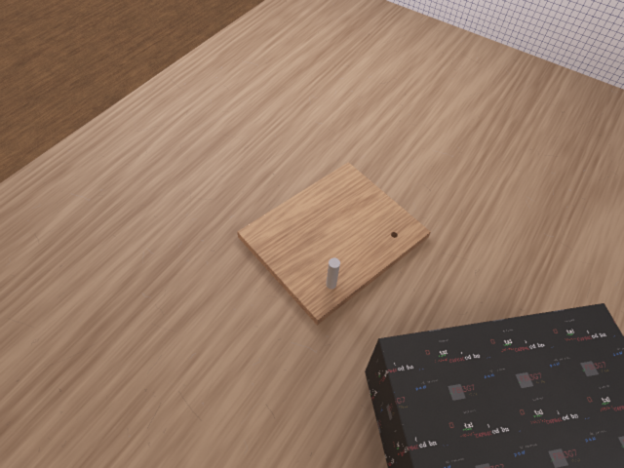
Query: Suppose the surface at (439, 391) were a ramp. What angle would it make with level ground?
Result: 0°
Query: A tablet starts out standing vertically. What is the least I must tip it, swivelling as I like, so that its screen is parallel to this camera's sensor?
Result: 56°
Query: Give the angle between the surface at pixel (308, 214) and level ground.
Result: 0°
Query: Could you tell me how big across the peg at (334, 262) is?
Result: 1.2 cm
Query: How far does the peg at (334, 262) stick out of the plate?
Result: 4.8 cm
